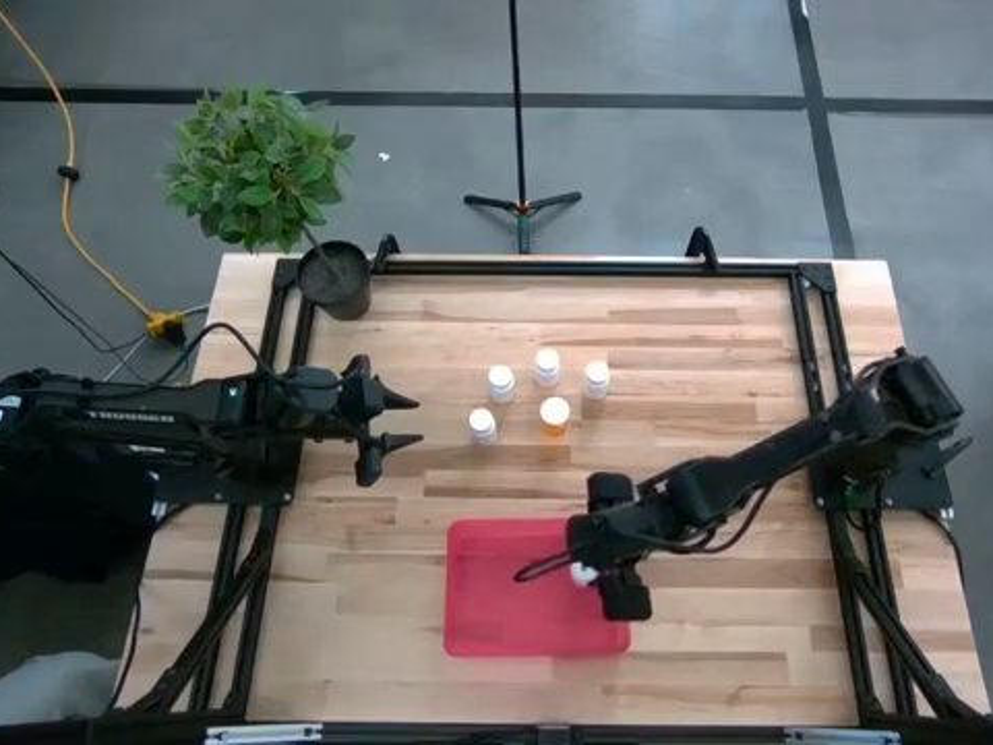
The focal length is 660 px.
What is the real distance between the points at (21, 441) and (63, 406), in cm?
8.5
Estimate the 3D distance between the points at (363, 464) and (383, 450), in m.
0.04
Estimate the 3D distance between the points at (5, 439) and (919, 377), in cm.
101.3
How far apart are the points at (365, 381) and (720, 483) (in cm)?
45.4
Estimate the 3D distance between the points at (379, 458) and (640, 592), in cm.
37.2
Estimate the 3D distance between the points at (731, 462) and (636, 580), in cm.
22.7
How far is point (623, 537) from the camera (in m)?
0.69
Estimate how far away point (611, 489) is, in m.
0.86
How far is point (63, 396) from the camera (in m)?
0.74
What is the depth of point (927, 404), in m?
0.66
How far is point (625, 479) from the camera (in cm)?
87.6
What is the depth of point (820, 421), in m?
0.66
